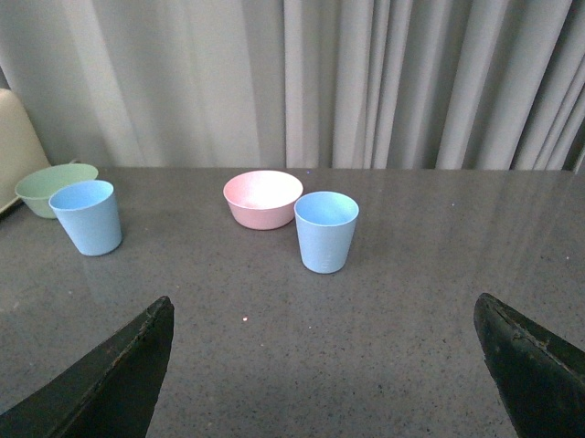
Prompt: Compared with 9.4 centimeters, is the cup wider? Yes or no?
Response: no

Prompt: With respect to the pink bowl at (x=260, y=196), what is the relative position of the cup at (x=325, y=214) along the camera's left/right, up/down and forward/back axes?
Response: 10 centimeters to the right, 3 centimeters down, 13 centimeters back

Prompt: If you use the green bowl at (x=35, y=187) as a reference, is the pink bowl at (x=260, y=196) on the left or the right in the photo?
Response: right

